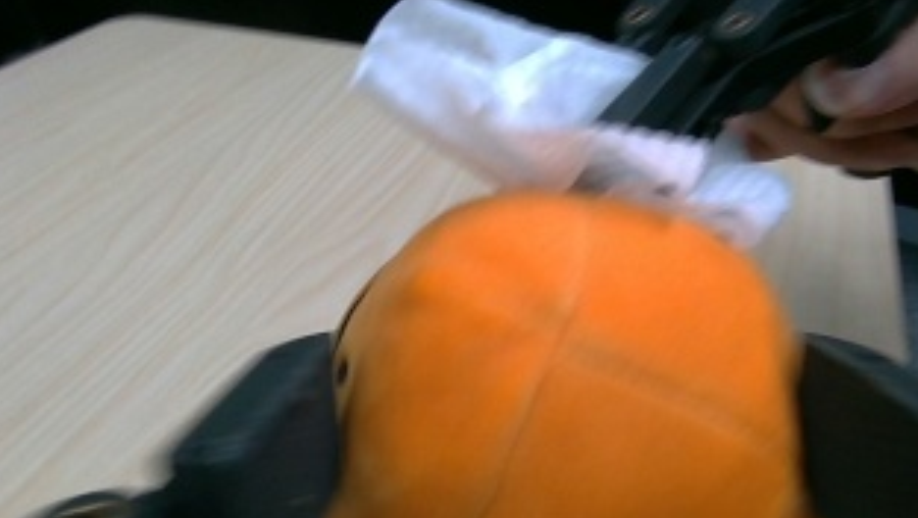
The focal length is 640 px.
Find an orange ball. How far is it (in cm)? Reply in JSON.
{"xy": [563, 448], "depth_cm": 8.1}
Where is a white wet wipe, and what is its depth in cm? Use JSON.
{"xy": [475, 77], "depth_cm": 12.0}
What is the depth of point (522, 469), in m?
0.081
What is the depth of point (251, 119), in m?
0.401
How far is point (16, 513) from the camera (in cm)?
21.0
